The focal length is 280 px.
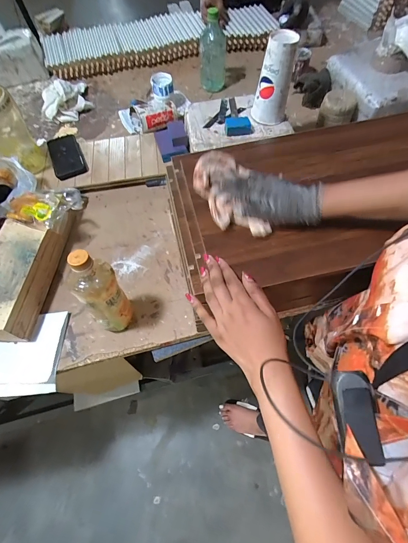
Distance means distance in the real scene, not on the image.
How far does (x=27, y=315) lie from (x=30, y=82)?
1001 millimetres

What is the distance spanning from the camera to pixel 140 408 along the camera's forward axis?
49.67 inches

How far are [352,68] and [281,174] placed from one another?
0.573 meters

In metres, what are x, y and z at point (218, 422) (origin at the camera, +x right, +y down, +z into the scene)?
(0.061, 0.658, 1.217)

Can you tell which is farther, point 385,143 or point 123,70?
point 123,70

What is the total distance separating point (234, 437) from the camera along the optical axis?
3.867 feet

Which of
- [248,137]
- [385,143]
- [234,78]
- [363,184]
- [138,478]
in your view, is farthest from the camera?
[138,478]

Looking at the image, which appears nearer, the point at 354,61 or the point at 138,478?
the point at 354,61

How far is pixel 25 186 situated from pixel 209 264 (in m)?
0.557

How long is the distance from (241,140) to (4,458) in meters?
1.569

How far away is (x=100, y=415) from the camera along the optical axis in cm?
125.1

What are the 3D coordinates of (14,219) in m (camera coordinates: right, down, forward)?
(-0.421, -0.116, 0.619)

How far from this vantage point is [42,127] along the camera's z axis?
36.97 inches

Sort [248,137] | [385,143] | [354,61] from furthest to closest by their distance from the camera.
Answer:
1. [354,61]
2. [248,137]
3. [385,143]

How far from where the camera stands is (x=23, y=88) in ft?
3.426

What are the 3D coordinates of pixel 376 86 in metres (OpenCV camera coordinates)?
(0.460, -0.492, 0.742)

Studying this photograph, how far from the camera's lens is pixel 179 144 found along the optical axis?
0.754m

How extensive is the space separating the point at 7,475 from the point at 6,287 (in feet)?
3.754

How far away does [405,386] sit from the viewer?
182mm

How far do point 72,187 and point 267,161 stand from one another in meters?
0.514

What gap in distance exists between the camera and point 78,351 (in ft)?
1.746

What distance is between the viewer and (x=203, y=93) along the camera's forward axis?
1009mm

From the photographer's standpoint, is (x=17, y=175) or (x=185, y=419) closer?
(x=17, y=175)
